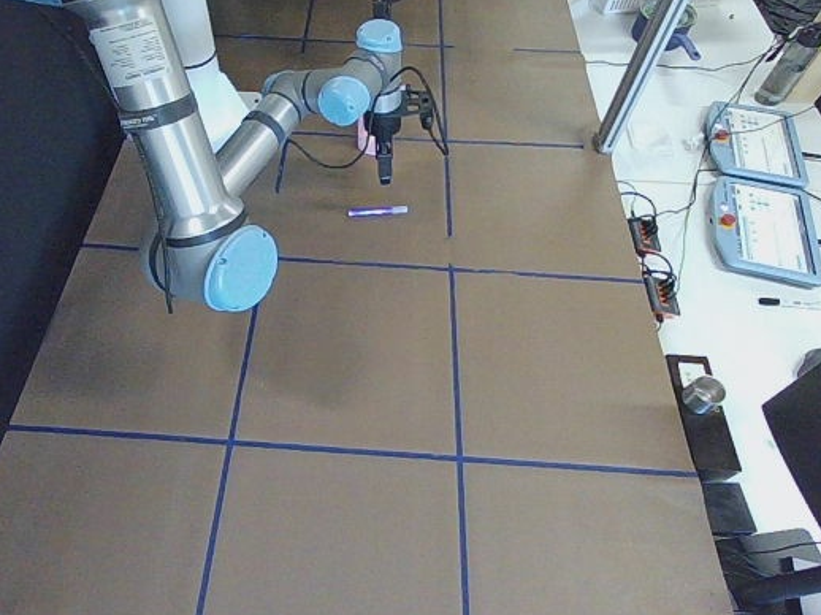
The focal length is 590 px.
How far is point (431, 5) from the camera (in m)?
1.82
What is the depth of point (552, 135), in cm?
148.0
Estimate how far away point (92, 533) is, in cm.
93.9
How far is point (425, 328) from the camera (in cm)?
115.6
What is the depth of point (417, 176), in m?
1.40
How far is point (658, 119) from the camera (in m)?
1.68
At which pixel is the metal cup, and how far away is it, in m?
(704, 393), 1.092 m
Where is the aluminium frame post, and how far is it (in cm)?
(647, 65), 123.6 cm
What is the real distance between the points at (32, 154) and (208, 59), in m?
0.42
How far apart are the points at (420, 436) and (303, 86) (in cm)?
64.3
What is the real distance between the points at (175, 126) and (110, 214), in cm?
72.2
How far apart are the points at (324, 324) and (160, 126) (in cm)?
58.2
